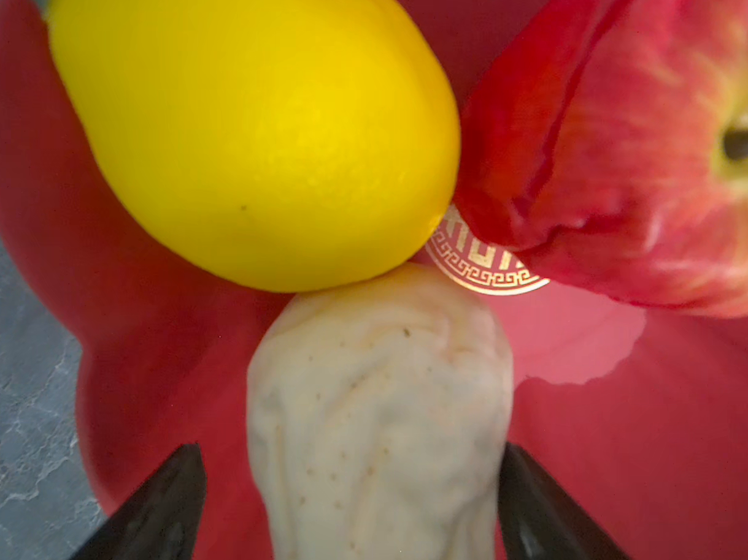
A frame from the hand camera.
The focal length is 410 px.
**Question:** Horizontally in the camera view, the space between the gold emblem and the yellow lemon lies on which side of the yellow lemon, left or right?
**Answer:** right

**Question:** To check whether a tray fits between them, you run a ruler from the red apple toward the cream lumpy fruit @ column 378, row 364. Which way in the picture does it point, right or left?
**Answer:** left

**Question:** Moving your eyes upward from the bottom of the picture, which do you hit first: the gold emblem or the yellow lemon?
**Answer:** the gold emblem

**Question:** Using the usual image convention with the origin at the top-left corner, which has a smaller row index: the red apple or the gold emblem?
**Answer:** the red apple

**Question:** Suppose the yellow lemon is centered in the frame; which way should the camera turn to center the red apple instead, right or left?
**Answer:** right

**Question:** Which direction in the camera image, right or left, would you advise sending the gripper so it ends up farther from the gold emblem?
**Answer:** left

